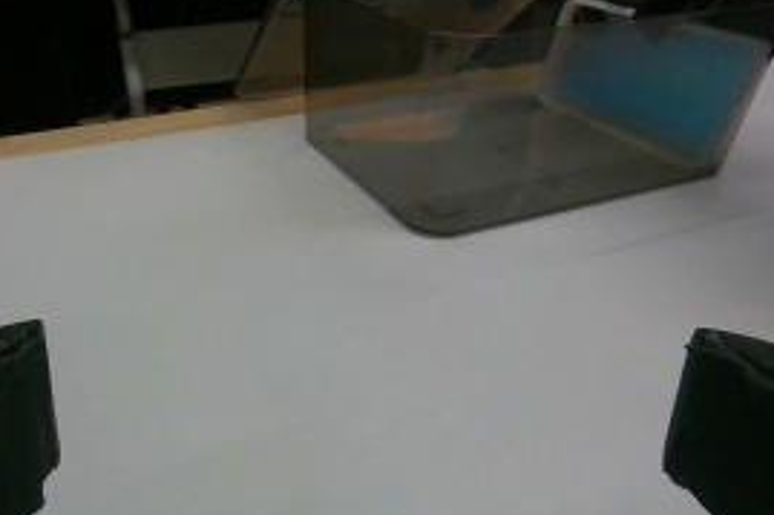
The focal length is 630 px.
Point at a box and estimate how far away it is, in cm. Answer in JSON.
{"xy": [499, 139], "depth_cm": 29.4}
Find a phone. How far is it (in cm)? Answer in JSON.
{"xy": [645, 76], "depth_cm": 30.9}
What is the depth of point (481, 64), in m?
0.266
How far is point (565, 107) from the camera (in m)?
0.298
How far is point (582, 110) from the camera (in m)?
0.304
